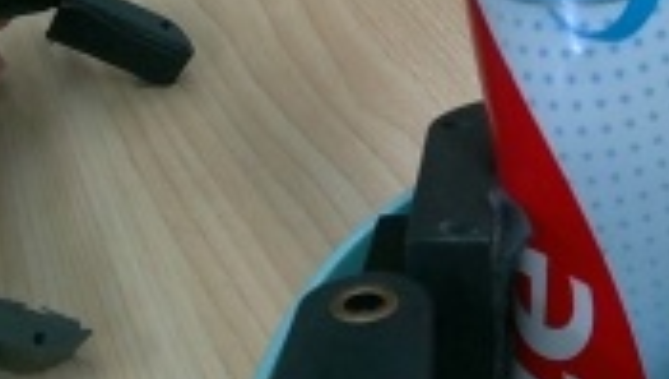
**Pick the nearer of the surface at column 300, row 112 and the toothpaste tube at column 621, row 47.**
That would be the toothpaste tube at column 621, row 47.

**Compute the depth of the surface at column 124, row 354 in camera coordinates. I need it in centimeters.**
Around 23.9 cm.

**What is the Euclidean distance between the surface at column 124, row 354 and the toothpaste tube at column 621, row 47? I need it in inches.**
I get 7.8 in.

